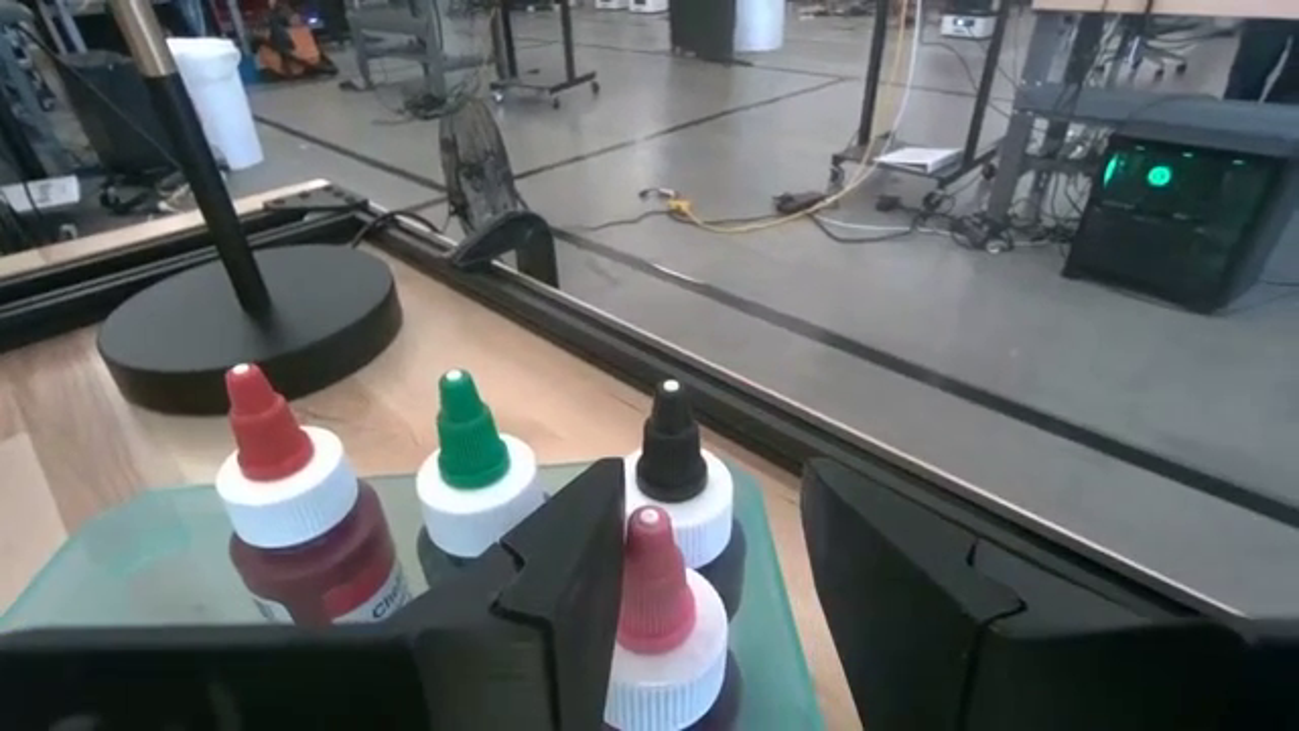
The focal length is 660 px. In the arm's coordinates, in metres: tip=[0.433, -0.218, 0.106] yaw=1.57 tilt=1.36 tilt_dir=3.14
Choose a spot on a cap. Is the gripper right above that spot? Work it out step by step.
Cap: pixel (471, 453)
Going straight down, the gripper lands at: (706, 582)
Error right in the image ~ -0.049 m
Error up in the image ~ 0.027 m
Image right, in the arm's axes = (cos(yaw), sin(yaw)) = (cos(1.57), sin(1.57)) = (0.001, 1.000)
Image up, in the arm's axes = (-sin(yaw), cos(yaw)) = (-1.000, 0.001)
Move = error right * image right + error up * image up = -0.049 * (0.001, 1.000) + 0.027 * (-1.000, 0.001) = (-0.027, -0.049) m
Target = tip + move = (0.433, -0.218) + (-0.027, -0.049) = (0.406, -0.267) m
Distance to move = sqrt((-0.027)**2 + (-0.049)**2) = 0.056 m
Lined up (within 0.02 m)? 0.056 >= 0.02, so no
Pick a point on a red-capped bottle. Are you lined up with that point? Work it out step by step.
Red-capped bottle: pixel (313, 555)
Going straight down, the gripper lands at: (706, 582)
Error right in the image ~ -0.089 m
Error up in the image ~ 0.023 m
Image right, in the arm's axes = (cos(yaw), sin(yaw)) = (cos(1.57), sin(1.57)) = (0.001, 1.000)
Image up, in the arm's axes = (-sin(yaw), cos(yaw)) = (-1.000, 0.001)
Move = error right * image right + error up * image up = -0.089 * (0.001, 1.000) + 0.023 * (-1.000, 0.001) = (-0.023, -0.089) m
Target = tip + move = (0.433, -0.218) + (-0.023, -0.089) = (0.410, -0.307) m
Distance to move = sqrt((-0.023)**2 + (-0.089)**2) = 0.092 m
Lined up (within 0.02 m)? 0.092 >= 0.02, so no
